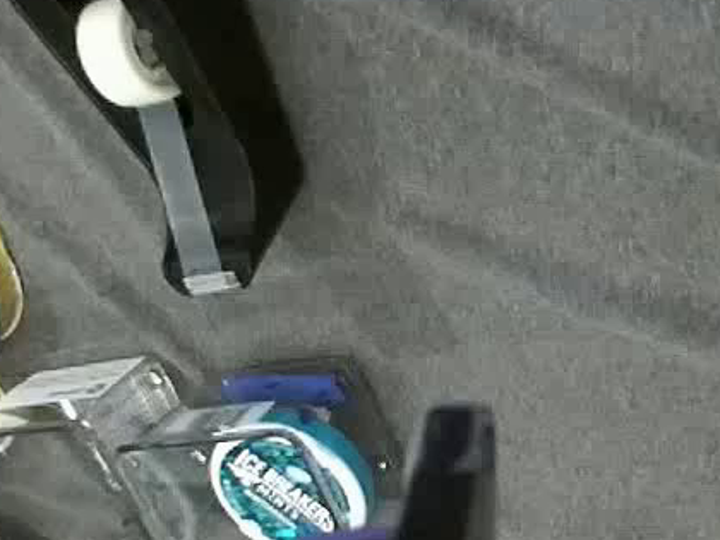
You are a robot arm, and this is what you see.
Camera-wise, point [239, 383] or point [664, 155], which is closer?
point [664, 155]
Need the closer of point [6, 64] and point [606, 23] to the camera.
point [606, 23]
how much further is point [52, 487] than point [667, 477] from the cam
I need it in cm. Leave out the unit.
18.0
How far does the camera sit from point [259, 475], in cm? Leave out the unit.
61.4
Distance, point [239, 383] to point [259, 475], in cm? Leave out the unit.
5.4
